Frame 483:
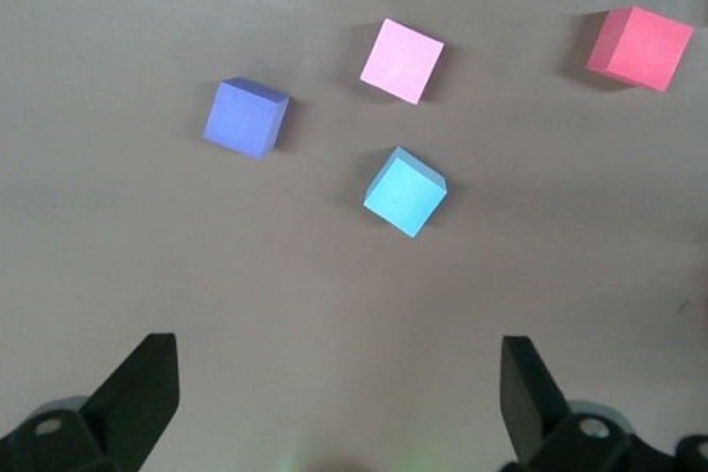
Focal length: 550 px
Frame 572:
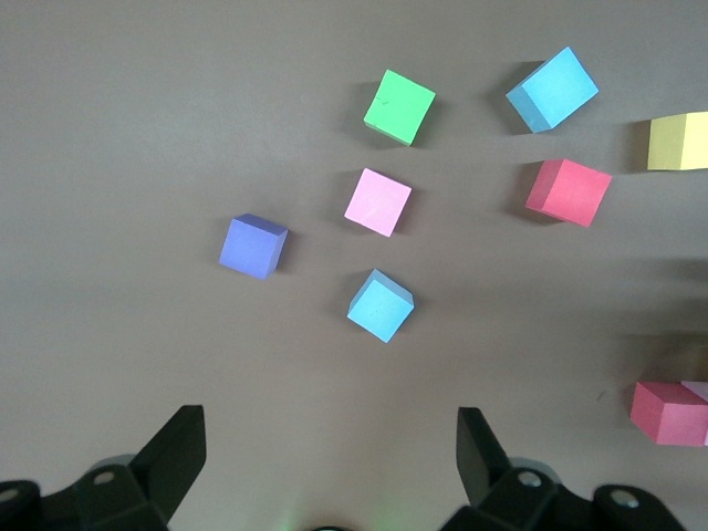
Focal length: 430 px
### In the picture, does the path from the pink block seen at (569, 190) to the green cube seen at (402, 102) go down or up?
up

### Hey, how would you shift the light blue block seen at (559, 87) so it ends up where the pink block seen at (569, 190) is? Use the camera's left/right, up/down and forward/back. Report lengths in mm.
22 millimetres right, 107 millimetres down, 24 millimetres forward

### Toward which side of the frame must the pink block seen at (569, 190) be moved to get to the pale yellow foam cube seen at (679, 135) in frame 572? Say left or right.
right

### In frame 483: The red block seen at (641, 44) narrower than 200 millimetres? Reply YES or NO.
YES

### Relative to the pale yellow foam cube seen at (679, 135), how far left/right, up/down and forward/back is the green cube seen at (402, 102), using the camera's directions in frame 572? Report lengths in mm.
309 millimetres left, 35 millimetres up, 1 millimetre back

